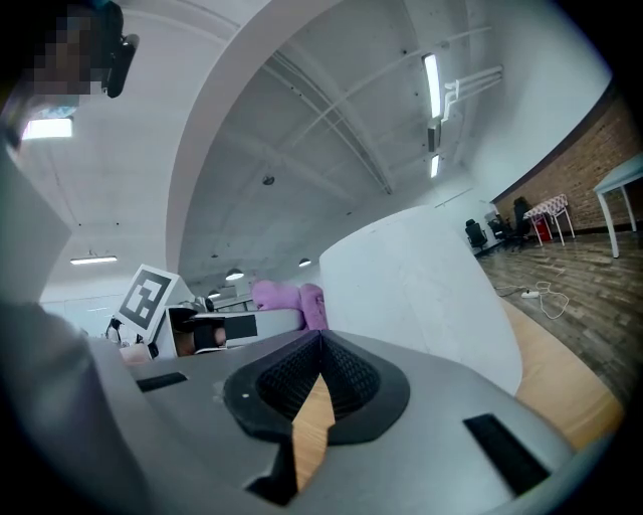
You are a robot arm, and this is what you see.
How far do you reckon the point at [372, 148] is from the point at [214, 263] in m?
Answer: 6.80 meters.
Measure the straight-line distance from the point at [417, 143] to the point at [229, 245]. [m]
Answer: 6.76 meters.
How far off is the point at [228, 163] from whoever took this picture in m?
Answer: 2.34 meters.
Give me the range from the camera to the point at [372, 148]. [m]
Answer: 2.91 meters.
